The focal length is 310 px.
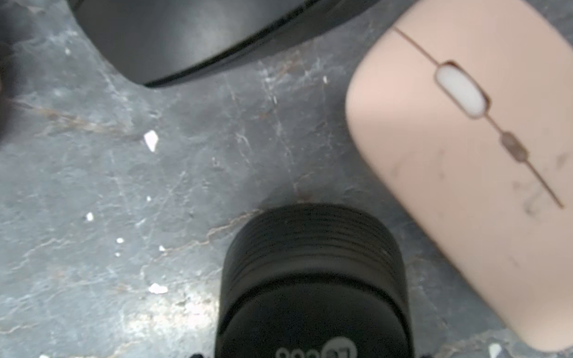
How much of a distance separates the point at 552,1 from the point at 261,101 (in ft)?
0.31

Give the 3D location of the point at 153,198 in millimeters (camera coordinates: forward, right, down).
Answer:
(108, -43, 6)

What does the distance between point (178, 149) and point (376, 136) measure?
0.06 metres

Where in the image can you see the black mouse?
(311, 299)

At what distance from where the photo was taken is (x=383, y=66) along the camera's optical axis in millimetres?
82

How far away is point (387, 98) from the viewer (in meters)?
0.08

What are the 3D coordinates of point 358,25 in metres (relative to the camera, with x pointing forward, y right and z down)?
(0.096, 0.023, -0.044)

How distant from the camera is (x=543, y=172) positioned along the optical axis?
0.07 meters

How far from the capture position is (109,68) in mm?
104

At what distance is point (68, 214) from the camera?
11.1cm

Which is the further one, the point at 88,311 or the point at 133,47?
the point at 88,311

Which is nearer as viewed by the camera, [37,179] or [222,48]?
[222,48]

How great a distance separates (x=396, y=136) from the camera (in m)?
0.08

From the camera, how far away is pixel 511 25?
0.247ft

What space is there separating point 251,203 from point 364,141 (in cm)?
4.2

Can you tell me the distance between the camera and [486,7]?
0.08 metres

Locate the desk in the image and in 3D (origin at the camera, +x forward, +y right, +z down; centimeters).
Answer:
[56,251], at (11.3, -7.7, 2.3)

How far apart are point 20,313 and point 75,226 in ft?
0.12

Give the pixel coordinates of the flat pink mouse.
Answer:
(510, 165)
